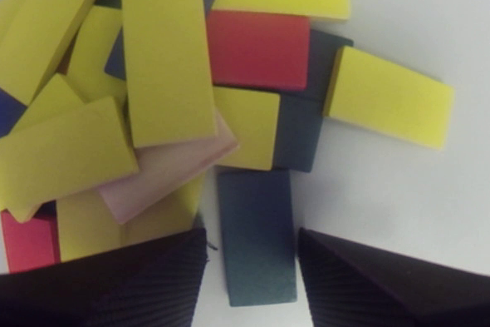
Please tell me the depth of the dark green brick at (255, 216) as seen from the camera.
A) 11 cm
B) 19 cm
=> A
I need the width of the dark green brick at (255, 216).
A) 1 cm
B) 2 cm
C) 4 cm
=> B
